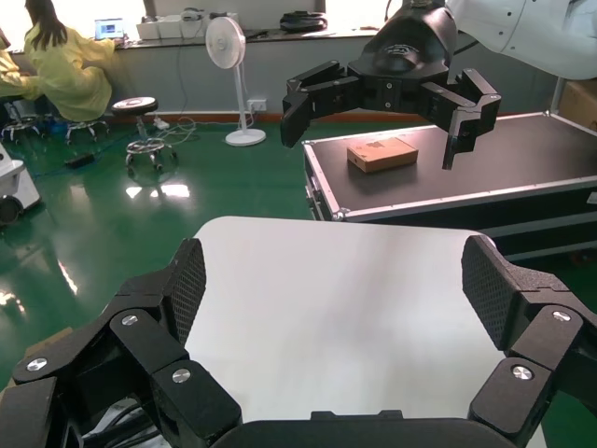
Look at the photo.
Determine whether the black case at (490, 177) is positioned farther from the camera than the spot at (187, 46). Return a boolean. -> False
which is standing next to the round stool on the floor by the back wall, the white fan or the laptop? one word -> Fan
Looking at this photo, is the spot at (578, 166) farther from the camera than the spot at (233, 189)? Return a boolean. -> False
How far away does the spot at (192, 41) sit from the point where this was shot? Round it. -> About 3.5 metres
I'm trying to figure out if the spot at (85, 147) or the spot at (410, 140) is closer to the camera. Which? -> The spot at (410, 140)
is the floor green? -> Yes, it's green
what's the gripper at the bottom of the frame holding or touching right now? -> Nothing, its jaws are open and empty over the white surface.
